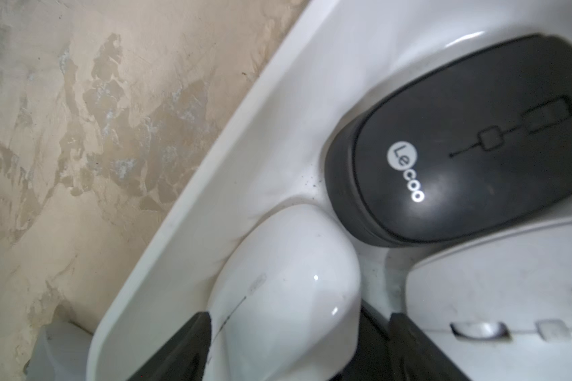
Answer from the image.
In the plane at right angles to the fingers, the tool must move to align with the black mouse seen at (492, 136) by six centimetres to the right and seven centimetres up.
The black mouse seen at (492, 136) sits seven centimetres from the camera.
